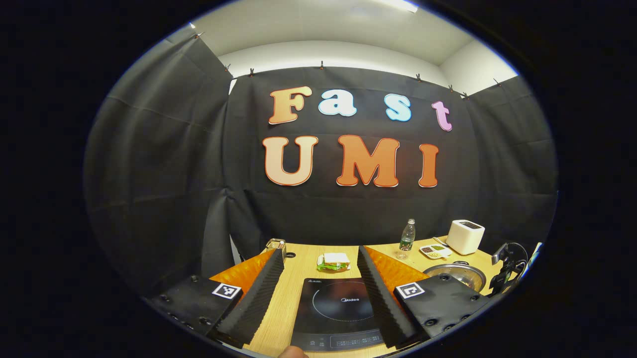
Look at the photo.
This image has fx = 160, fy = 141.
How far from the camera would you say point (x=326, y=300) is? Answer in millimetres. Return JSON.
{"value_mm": 300}
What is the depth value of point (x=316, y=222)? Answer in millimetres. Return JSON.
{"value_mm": 860}
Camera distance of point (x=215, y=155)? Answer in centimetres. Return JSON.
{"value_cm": 77.7}
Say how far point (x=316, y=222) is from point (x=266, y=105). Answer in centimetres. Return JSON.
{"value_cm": 89.0}
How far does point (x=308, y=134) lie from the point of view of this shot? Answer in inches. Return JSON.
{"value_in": 34.5}
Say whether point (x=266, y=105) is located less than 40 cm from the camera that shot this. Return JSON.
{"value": false}
